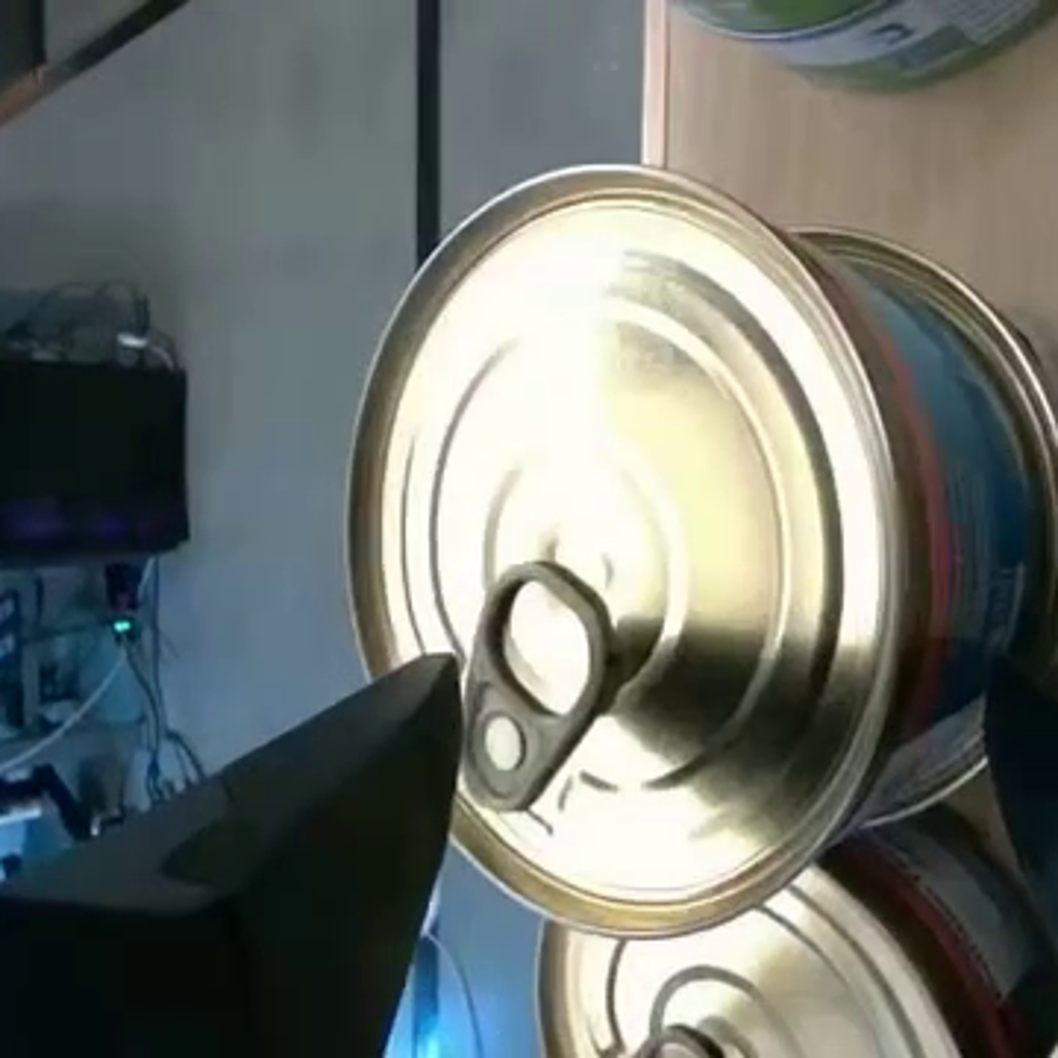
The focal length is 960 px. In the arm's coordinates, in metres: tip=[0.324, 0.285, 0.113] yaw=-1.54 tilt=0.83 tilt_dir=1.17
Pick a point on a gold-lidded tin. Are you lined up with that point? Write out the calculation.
Gold-lidded tin: pixel (642, 559)
Going straight down, the gripper lands at: (735, 702)
Offset right in the image ≈ -0.002 m
Offset up in the image ≈ 0.017 m
Image right, in the arm's axes = (cos(yaw), sin(yaw)) = (cos(-1.54), sin(-1.54)) = (0.031, -1.000)
Image up, in the arm's axes = (-sin(yaw), cos(yaw)) = (1.000, 0.031)
Move = offset right * image right + offset up * image up = -0.002 * (0.031, -1.000) + 0.017 * (1.000, 0.031) = (0.017, 0.003) m
Goal = tip + move = (0.324, 0.285) + (0.017, 0.003) = (0.341, 0.288) m
Length of the move = sqrt(0.017^2 + 0.003^2) = 0.017 m
Lined up (within 0.02 m)? 0.017 < 0.02, so yes
